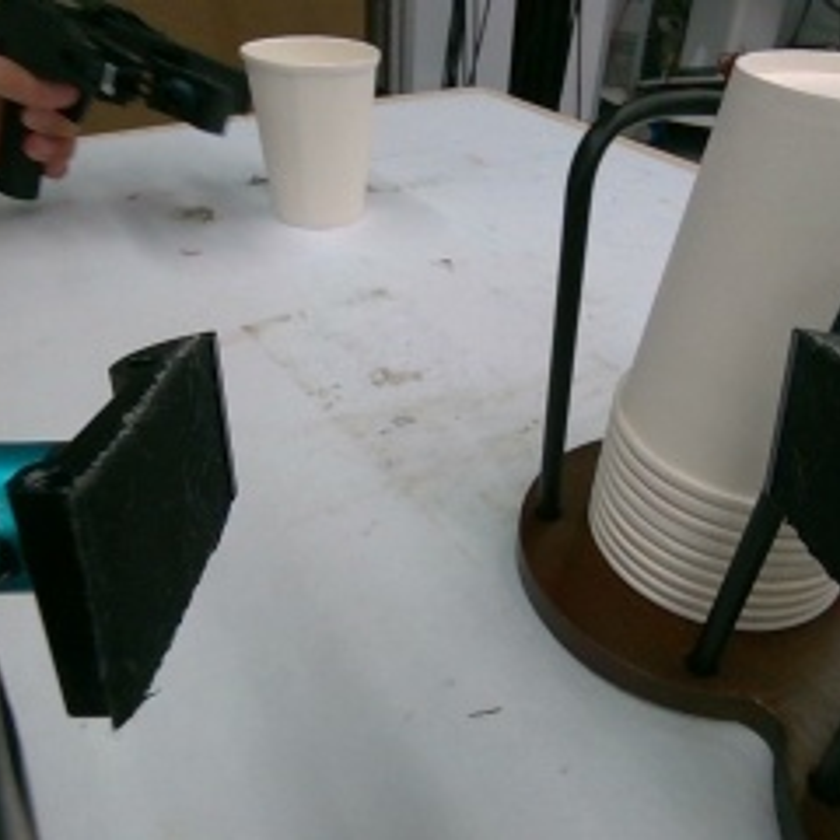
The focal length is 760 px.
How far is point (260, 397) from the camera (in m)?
0.300
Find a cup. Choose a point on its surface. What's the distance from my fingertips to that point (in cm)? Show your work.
Where the fingertips would meet: pixel (501, 463), depth: about 11.2 cm
Cup: pixel (309, 71), depth: about 39.0 cm
Ahead = object depth - fingertip depth = 39.0 - 11.2 = 27.8 cm
Right of the fingertips: about -7.6 cm
Down from the fingertips: about -18.5 cm
Straight-line distance = sqrt(ahead^2 + right^2 + down^2) = sqrt(27.8^2 + (-7.6)^2 + (-18.5)^2) = 34.2 cm
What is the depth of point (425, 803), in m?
0.173
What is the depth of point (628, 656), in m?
0.196
